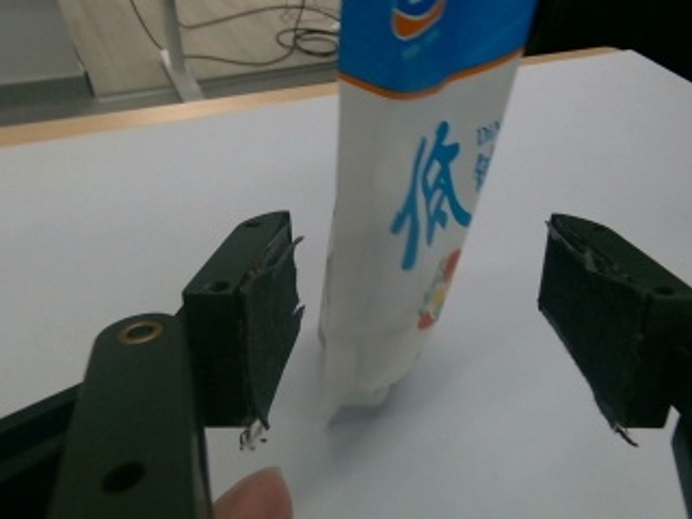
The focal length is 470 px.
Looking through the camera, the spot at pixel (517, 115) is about 39.9cm away.
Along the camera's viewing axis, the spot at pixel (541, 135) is 38.0cm out.
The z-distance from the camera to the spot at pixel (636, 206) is 32.6cm.
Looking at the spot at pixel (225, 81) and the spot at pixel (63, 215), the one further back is the spot at pixel (225, 81).
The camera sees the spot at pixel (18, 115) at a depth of 144.9cm.
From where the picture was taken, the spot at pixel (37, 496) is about 6.7cm away.
